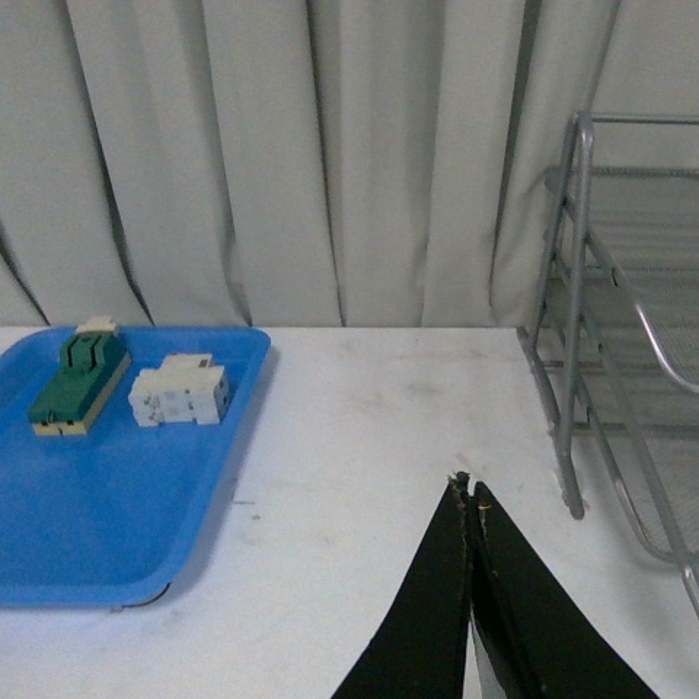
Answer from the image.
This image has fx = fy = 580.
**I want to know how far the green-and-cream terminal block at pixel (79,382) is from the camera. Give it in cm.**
53.2 cm.

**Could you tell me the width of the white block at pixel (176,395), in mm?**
84 mm.

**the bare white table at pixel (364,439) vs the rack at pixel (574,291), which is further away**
The bare white table.

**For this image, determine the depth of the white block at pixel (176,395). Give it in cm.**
51.2 cm.

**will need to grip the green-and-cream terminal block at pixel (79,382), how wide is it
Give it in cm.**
5.5 cm.

